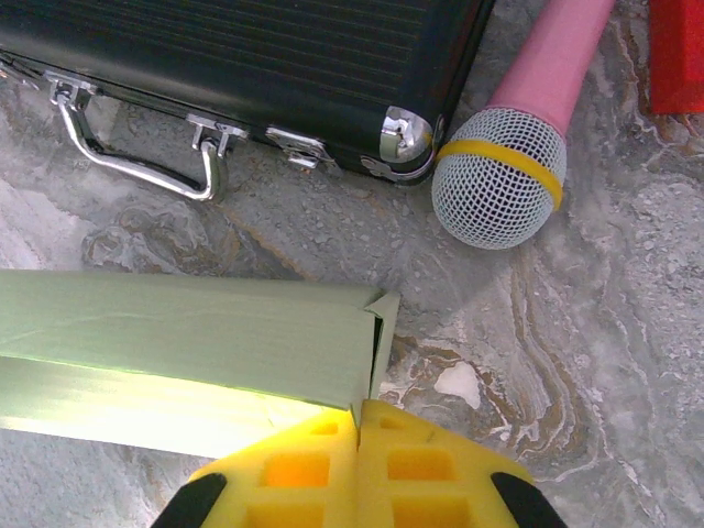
Q1. Next, the distance between the pink microphone seen at [502, 176] and the surface at [246, 153]. I need it in centimeters. A rough figure will do. Write numbers in words.
A1. Fourteen centimetres.

Q2. Next, the distance between the surface at [482, 140] and the surface at [462, 312]. I need it in centimeters. A rough figure will do. Write numbers in words.
A2. Eight centimetres.

Q3. Next, the distance between the surface at [158, 303] and the surface at [371, 327]. I need it in centimeters. A rough figure will do. Write numbers in words.
A3. Five centimetres.

Q4. Next, the distance between the surface at [470, 167] and the surface at [134, 361]. I need it in centimeters. A rough figure will do. Write numbers in words.
A4. Thirteen centimetres.

Q5. what is distance of the pink microphone seen at [502, 176] to the camera
I need it in centimeters. A rough figure will do. Write numbers in words.
A5. Fifteen centimetres.

